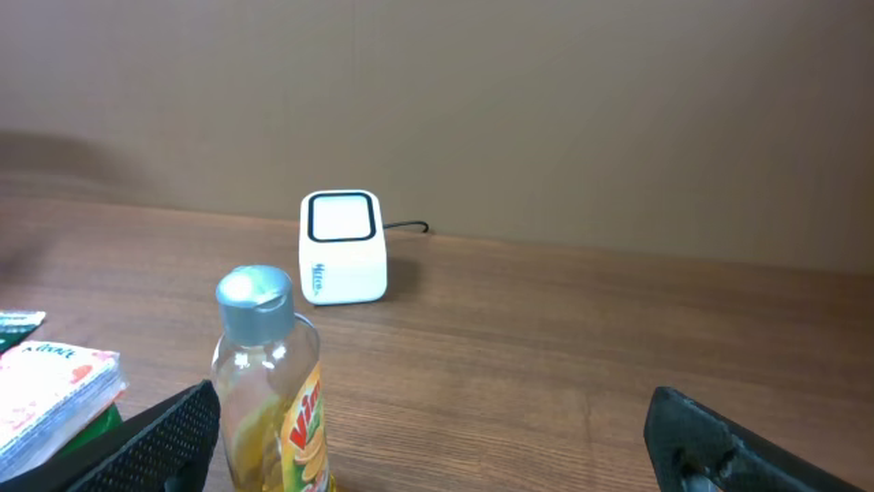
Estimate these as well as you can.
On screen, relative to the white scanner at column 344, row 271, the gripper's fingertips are lower.
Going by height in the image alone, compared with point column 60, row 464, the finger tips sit higher.
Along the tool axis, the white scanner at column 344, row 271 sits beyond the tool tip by 33.1 centimetres.
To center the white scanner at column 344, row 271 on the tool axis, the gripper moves 9.3 centimetres to the left and 14.3 centimetres down.
